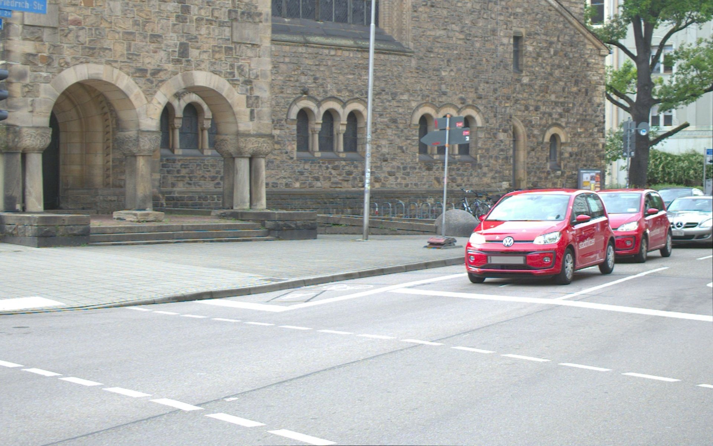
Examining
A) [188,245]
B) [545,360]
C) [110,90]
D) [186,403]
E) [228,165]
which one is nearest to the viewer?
[186,403]

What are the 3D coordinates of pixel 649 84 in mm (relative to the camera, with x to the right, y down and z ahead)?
(16337, -7331, 70427)

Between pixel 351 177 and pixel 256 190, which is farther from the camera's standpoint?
pixel 351 177

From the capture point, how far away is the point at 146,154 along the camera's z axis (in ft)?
97.7

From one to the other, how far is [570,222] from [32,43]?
1347 cm

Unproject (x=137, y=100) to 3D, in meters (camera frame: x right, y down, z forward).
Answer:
(-5.00, -2.70, 29.35)

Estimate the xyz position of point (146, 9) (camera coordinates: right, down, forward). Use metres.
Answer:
(-4.77, -4.75, 29.19)

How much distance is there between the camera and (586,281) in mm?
20371

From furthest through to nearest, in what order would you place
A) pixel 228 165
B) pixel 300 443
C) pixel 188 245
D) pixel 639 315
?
1. pixel 228 165
2. pixel 188 245
3. pixel 639 315
4. pixel 300 443

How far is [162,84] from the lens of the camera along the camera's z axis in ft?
96.6

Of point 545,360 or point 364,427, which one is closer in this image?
point 364,427

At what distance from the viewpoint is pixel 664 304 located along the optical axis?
1679cm

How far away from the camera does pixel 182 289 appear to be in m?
18.5

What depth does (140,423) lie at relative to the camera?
8.14m

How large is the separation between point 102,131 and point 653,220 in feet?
52.9

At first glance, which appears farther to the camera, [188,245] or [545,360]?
[188,245]

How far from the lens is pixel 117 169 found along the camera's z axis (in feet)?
115

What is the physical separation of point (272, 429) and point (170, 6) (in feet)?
74.8

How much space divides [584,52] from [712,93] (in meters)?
20.6

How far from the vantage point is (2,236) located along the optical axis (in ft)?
80.8

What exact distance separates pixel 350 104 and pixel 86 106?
34.2 feet

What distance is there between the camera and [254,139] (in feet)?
102

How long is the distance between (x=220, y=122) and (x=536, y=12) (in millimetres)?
15810
